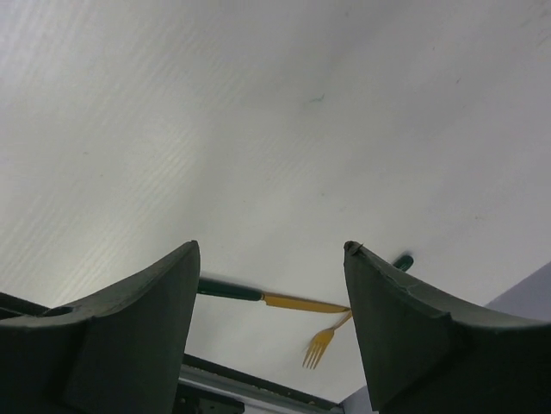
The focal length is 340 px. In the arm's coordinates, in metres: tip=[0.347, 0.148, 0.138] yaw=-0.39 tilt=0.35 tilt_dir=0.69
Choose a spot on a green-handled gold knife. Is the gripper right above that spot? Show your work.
Green-handled gold knife: at (213, 288)
Going straight down, the gripper lands at: (242, 138)
Offset right in the picture ≈ -0.036 m
Offset up in the picture ≈ -0.154 m
Picture right, in the arm's axes = (cos(yaw), sin(yaw)) = (cos(-0.39), sin(-0.39)) = (0.925, -0.380)
Picture up, in the arm's axes = (-sin(yaw), cos(yaw)) = (0.380, 0.925)
Move = offset right · picture right + offset up · picture up = -0.036 · (0.925, -0.380) + (-0.154) · (0.380, 0.925) = (-0.092, -0.129) m
New position = tip + move = (0.347, 0.148) + (-0.092, -0.129) = (0.255, 0.019) m
Distance to move = √((-0.092)² + (-0.129)²) = 0.158 m
Lined up (within 0.02 m)? 0.158 ≥ 0.02, so no
